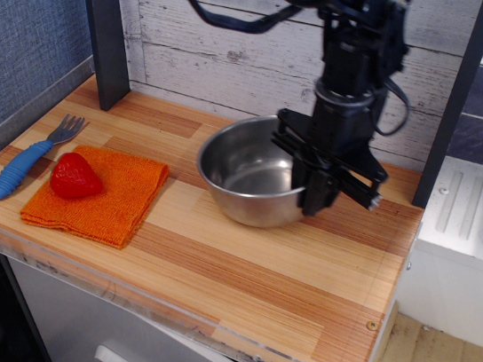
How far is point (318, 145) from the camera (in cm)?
39.2
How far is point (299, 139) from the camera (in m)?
0.43
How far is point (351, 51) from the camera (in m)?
0.34
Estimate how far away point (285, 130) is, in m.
0.43
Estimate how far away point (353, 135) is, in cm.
38.5
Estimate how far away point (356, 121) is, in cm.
37.4
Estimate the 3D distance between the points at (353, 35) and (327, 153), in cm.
8.3
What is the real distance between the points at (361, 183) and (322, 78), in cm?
8.4
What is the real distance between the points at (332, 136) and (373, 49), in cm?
6.5
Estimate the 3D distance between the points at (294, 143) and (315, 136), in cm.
3.4
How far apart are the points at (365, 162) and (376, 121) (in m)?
0.04
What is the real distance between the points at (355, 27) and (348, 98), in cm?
4.7
